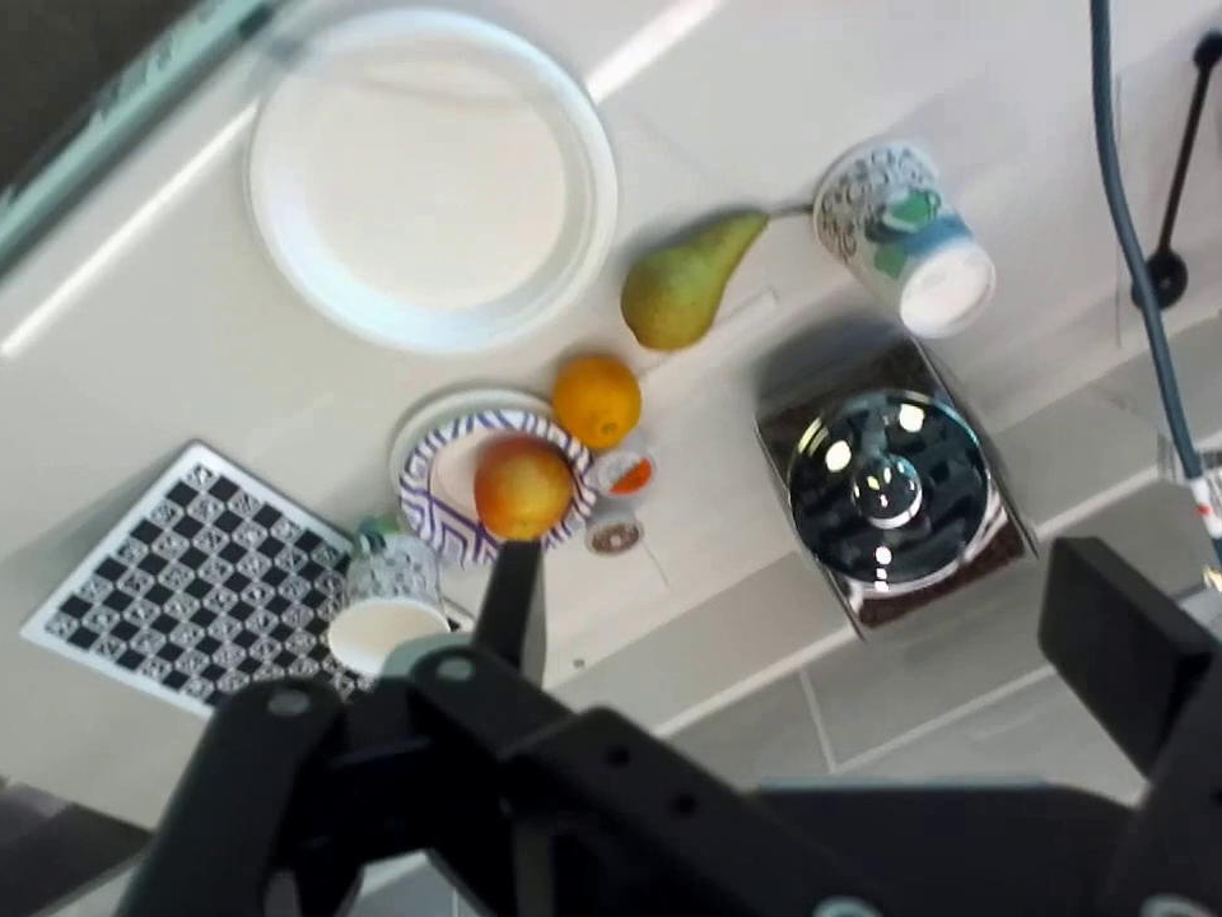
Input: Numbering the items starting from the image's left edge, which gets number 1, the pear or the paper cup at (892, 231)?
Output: The pear
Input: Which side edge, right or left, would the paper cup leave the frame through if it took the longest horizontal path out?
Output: Left
